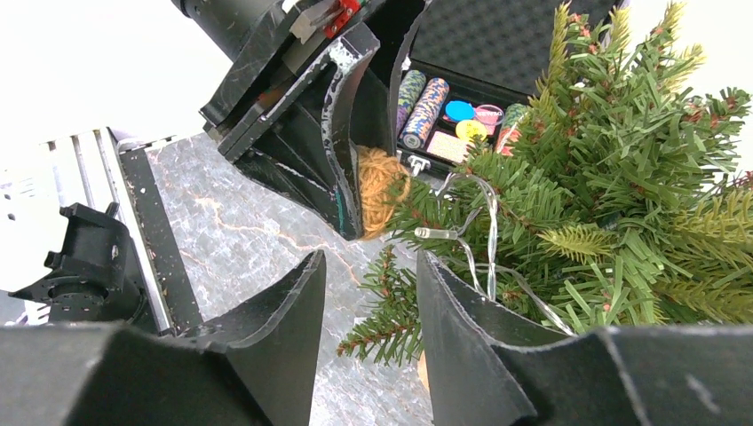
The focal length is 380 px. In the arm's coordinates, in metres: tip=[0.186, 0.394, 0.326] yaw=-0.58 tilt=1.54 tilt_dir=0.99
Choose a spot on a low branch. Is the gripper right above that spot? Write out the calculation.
Low branch: pixel (391, 319)
Spot straight below the gripper: (359, 326)
Offset right in the picture ≈ 0.018 m
Offset up in the picture ≈ 0.006 m
Picture right, in the arm's axes = (cos(yaw), sin(yaw)) = (cos(-0.58), sin(-0.58)) = (0.836, -0.548)
Picture up, in the arm's axes = (-sin(yaw), cos(yaw)) = (0.548, 0.836)
Move = offset right * picture right + offset up * picture up = 0.018 * (0.836, -0.548) + 0.006 * (0.548, 0.836) = (0.018, -0.005) m
Target = tip + move = (0.186, 0.394) + (0.018, -0.005) = (0.204, 0.389) m
Distance to move = sqrt(0.018^2 + (-0.005)^2) = 0.019 m
Lined up (within 0.02 m)? 0.019 < 0.02, so yes
